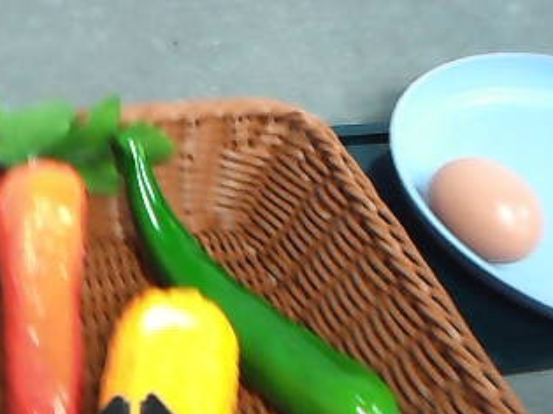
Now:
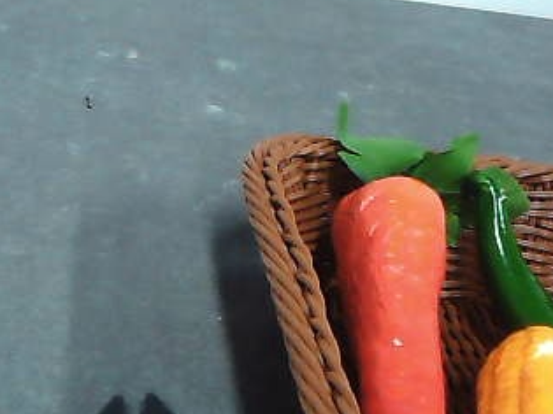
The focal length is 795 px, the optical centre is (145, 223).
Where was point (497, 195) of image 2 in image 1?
[138, 154]
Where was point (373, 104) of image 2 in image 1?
[82, 1]
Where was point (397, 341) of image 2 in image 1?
[33, 336]
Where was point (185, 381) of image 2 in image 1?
out of view
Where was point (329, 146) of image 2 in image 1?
out of view
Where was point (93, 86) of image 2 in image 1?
out of view
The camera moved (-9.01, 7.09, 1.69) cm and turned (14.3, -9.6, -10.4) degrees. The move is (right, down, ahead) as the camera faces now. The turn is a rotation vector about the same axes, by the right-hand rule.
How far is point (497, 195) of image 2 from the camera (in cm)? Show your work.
Match in image 1: (138, 154)
Lens distortion: small
With the camera's turn undone = (138, 154) rotated by (-14.3, 9.6, 10.4) degrees = (267, 366)
Shift in x = 267 - 497 = -230 px
Pixels from centre = 267 - 145 = 122 px
Depth = (focal length × move right - pixels from centre × move ahead) / shift = (795 × (-9.01) - 122 × 1.69) / (-230) = (-7162.95 - 206.18) / (-230) = -7369.13 / (-230) = 32.0 cm
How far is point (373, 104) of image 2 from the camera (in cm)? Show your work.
Match in image 1: (82, 1)
Lens distortion: small
With the camera's turn undone = (82, 1) rotated by (-14.3, 9.6, 10.4) degrees = (237, 208)
Shift in x = 237 - 373 = -136 px
Pixels from centre = 237 - 145 = 92 px
Depth = (focal length × move right - pixels from centre × move ahead) / shift = (795 × (-9.01) - 92 × 1.69) / (-136) = (-7162.95 - 155.48) / (-136) = -7318.43 / (-136) = 53.8 cm
